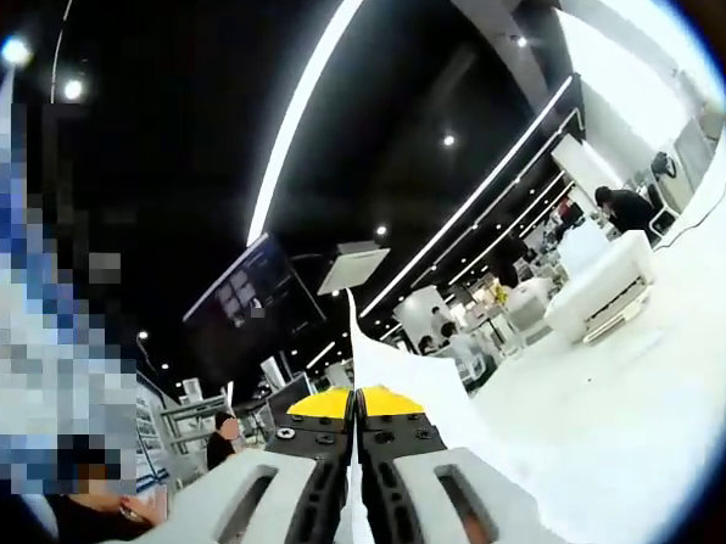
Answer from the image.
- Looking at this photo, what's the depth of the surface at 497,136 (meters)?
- 2.929 m from the camera.
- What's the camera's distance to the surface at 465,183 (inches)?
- Looks like 140.8 in.
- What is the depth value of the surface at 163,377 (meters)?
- It's 3.956 m away.
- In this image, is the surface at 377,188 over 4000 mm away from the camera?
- No
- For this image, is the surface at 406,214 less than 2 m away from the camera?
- No
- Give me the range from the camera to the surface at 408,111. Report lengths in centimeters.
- 215.6 cm from the camera.
